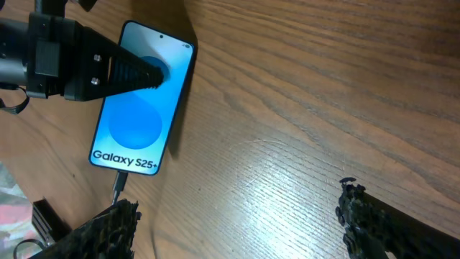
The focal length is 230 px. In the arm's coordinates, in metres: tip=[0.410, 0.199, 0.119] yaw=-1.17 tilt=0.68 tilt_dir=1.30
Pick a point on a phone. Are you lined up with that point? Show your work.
Phone: pixel (138, 111)
Going straight down, the gripper lands at: (306, 166)
Error right in the picture ≈ -0.164 m
Error up in the picture ≈ 0.048 m
Picture right, in the arm's axes = (cos(yaw), sin(yaw)) = (cos(-1.17), sin(-1.17)) = (0.390, -0.921)
Picture up, in the arm's axes = (-sin(yaw), cos(yaw)) = (0.921, 0.390)
Move = error right * picture right + error up * picture up = -0.164 * (0.390, -0.921) + 0.048 * (0.921, 0.390) = (-0.020, 0.170) m
Target = tip + move = (0.410, 0.199) + (-0.020, 0.170) = (0.390, 0.369) m
Distance to move = sqrt((-0.020)^2 + 0.170^2) = 0.171 m
Lined up (within 0.02 m)? 0.171 >= 0.02, so no
